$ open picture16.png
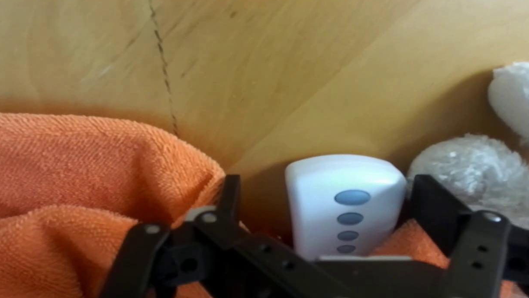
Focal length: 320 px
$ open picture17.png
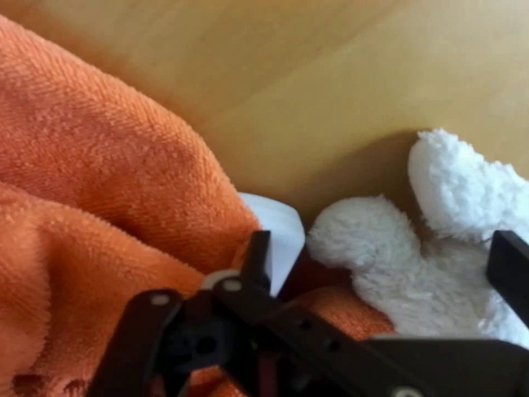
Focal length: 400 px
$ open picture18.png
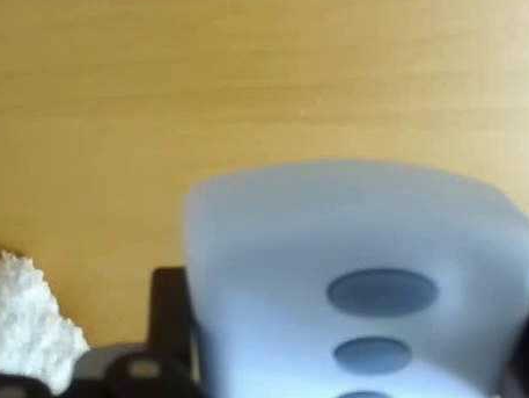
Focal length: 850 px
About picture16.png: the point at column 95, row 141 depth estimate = 15 cm
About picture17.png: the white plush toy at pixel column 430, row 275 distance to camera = 16 cm
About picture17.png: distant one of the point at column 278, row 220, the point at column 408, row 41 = the point at column 278, row 220
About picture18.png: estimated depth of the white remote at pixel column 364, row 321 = 15 cm
